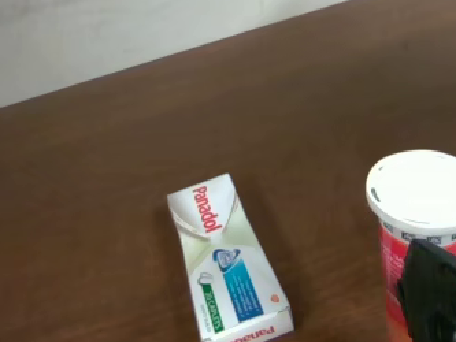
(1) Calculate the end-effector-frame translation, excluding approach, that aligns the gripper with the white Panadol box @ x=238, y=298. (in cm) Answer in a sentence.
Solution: The gripper is lined up with the white Panadol box once it moves 2.7 cm right and 13.2 cm down.
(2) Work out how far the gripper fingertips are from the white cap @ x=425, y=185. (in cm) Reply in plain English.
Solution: Straight-line range from the fingertips to the white cap @ x=425, y=185: 9.1 cm.
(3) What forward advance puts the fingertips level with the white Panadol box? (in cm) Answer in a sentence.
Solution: The fingertips would draw level with the white Panadol box after a forward move of 10.5 cm.
